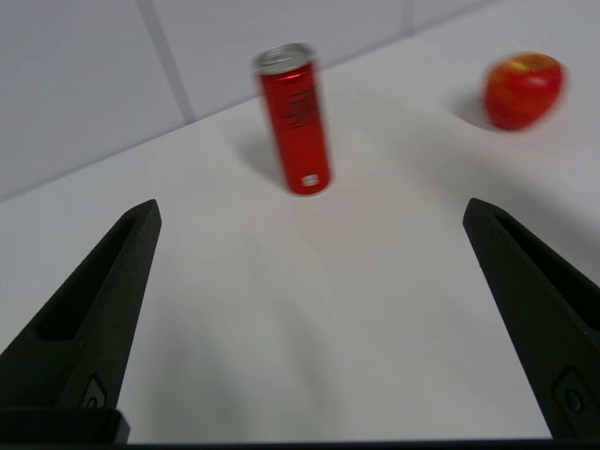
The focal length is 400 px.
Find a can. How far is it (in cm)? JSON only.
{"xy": [285, 69], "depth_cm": 34.0}
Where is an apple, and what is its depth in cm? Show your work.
Pixel: (527, 77)
Endpoints: (506, 58), (540, 118)
Size in pixels = √((540 − 506)² + (118 − 58)²) = 69 px
Real size ≈ 7.5 cm
Depth = focal length × real size ÷ size in pixels = 400 × 7.5 ÷ 69 = 43.5 cm
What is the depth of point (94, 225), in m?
0.482
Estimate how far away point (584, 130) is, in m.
0.440
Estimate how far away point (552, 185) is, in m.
0.391
